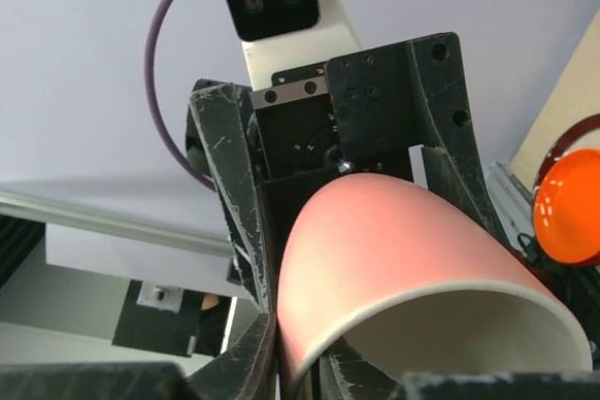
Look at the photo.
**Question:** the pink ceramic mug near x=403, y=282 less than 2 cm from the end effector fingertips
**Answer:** no

